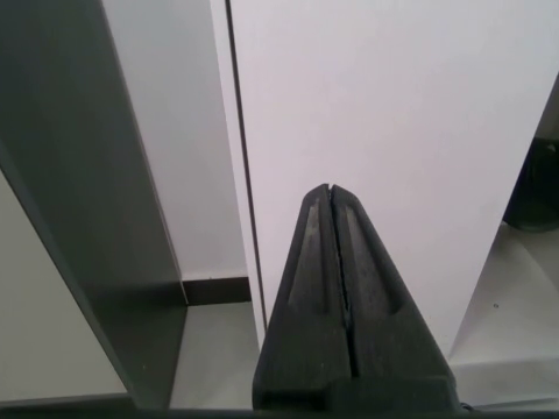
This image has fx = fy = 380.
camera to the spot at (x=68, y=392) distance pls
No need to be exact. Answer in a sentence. It's 0.47 m away.
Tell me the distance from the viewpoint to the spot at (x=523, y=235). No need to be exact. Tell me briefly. Depth: 0.62 m.
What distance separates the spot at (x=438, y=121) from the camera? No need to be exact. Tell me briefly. Around 0.27 m.
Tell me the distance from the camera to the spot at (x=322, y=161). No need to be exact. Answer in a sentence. I'd estimate 0.29 m.
